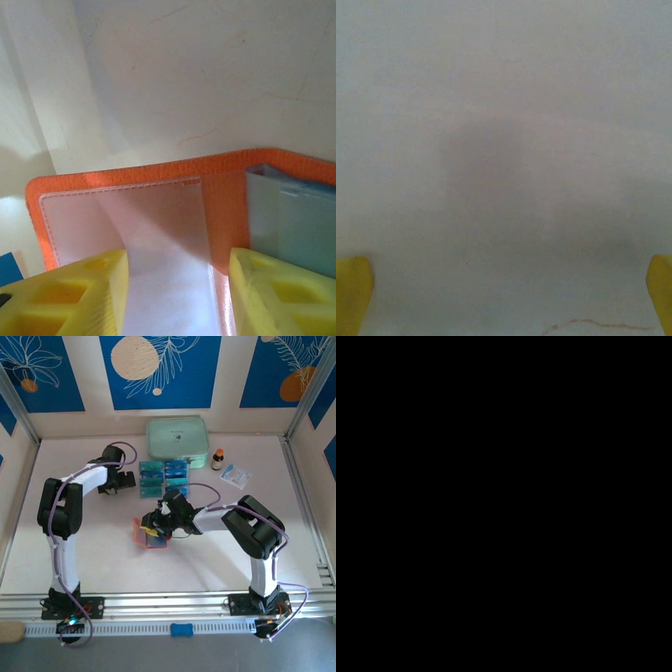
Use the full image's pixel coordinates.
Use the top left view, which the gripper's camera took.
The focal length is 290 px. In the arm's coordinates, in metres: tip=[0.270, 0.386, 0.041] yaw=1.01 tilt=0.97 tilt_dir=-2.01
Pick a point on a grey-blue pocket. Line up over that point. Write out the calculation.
Grey-blue pocket: pixel (322, 226)
Where the gripper would land: (183, 260)
Gap right in the image: about 0.029 m
Gap up in the image: about 0.030 m
Image right, in the arm's axes = (cos(yaw), sin(yaw)) = (cos(1.01), sin(1.01)) = (0.532, 0.847)
Image up, in the arm's axes = (-sin(yaw), cos(yaw)) = (-0.847, 0.532)
Move = gap right * image right + gap up * image up = 0.029 * (0.532, 0.847) + 0.030 * (-0.847, 0.532) = (-0.010, 0.041) m
Goal = tip + move = (0.270, 0.386) + (-0.010, 0.041) = (0.260, 0.427) m
Length of the move = sqrt((-0.010)^2 + 0.041^2) = 0.042 m
Lined up to begin with (within 0.02 m)? 0.042 >= 0.02, so no
